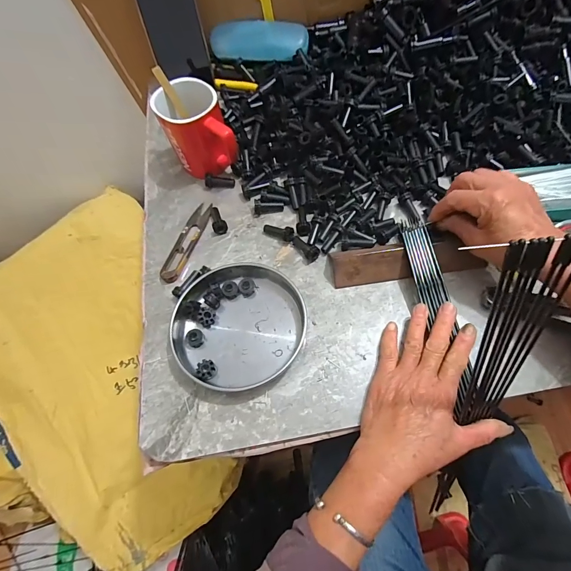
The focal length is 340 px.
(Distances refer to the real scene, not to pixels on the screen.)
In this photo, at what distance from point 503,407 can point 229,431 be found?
3.675ft

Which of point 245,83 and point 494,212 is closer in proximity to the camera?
point 494,212

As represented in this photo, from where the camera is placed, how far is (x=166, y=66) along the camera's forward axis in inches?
26.34

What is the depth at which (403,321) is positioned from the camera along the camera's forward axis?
1.189 feet

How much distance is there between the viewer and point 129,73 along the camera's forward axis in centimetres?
63.9

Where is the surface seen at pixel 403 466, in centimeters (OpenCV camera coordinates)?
(10.2, 15.6, 26.8)

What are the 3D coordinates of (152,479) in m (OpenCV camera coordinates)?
(-0.293, 0.437, 0.752)

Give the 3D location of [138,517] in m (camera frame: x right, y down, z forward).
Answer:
(-0.321, 0.517, 0.740)

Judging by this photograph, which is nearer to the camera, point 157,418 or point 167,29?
point 157,418

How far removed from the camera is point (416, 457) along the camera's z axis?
0.884 feet

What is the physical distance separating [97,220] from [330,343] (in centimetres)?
63.0

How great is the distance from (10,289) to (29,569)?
3.032 feet

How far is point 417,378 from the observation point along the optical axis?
0.985 ft

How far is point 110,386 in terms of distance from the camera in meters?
0.77

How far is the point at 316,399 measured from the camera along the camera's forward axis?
0.34 m

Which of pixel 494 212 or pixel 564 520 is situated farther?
pixel 564 520

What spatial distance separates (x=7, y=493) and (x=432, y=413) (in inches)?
39.59

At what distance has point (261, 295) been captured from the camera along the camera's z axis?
0.40 meters

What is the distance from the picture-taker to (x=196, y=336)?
0.38 meters

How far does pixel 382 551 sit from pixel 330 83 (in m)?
0.65

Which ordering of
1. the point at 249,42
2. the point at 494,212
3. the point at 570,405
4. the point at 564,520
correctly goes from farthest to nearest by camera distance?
the point at 570,405 > the point at 249,42 > the point at 564,520 > the point at 494,212

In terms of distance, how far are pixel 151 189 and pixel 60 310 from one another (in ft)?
1.42

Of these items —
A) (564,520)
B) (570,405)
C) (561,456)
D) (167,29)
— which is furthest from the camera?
(570,405)
